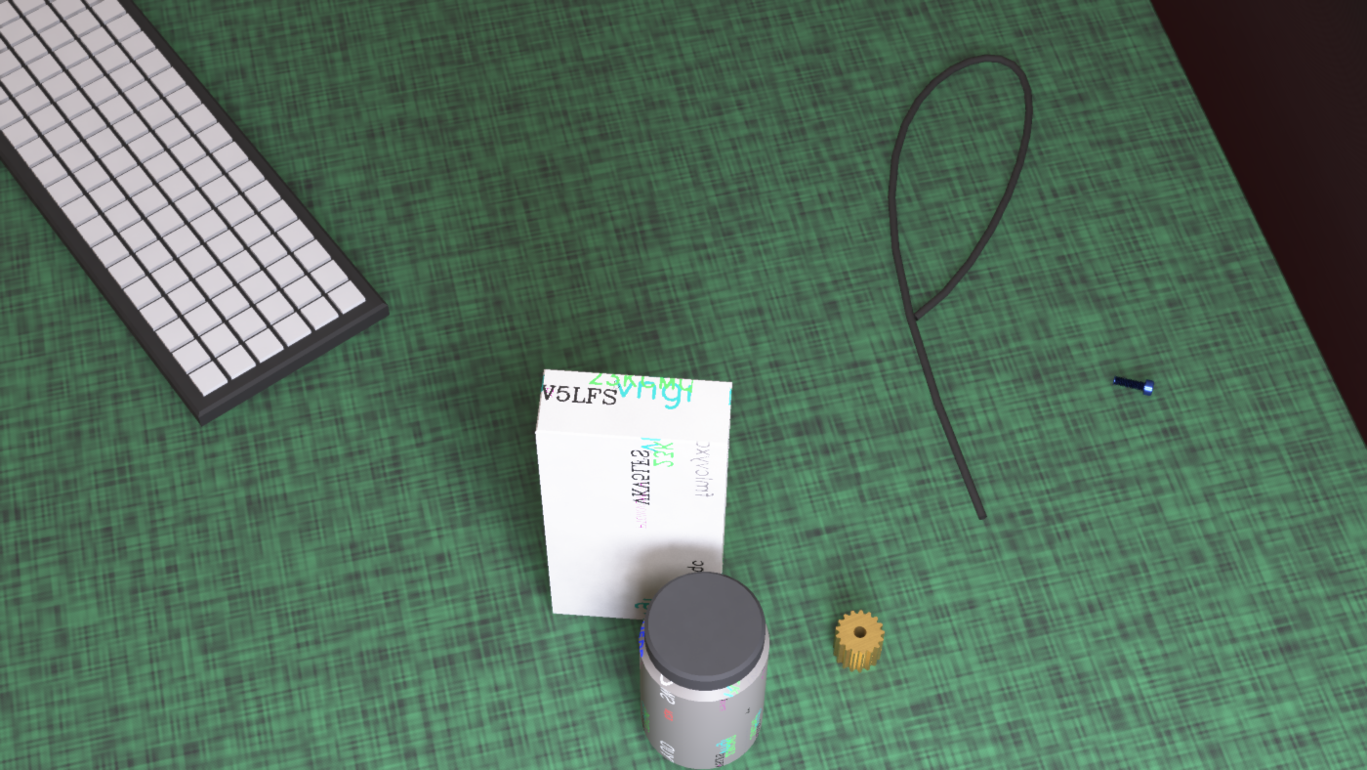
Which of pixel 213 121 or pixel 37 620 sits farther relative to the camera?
pixel 213 121

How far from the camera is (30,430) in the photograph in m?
1.248

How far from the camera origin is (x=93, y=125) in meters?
1.348

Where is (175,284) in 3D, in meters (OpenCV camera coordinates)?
(-0.303, -0.060, 1.283)

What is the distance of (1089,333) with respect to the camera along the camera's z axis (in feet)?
4.232

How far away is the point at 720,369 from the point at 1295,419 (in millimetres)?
338

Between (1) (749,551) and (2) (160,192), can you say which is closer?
(1) (749,551)

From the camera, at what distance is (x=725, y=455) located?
3.376ft

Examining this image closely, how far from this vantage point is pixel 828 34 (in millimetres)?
1415

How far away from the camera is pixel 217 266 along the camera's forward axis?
129.1 cm

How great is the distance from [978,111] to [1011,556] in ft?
1.055

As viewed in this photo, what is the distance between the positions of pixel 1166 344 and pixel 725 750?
0.381 metres

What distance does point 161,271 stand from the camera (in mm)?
1288

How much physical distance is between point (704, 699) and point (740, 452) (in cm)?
21.8

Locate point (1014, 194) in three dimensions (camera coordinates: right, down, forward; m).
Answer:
(0.207, -0.119, 1.346)

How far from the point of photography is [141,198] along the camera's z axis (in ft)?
4.322

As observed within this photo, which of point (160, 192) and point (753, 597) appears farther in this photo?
point (160, 192)

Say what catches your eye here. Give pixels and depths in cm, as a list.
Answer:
- jar (703, 669): 104.7 cm
- bolt (1136, 384): 126.3 cm
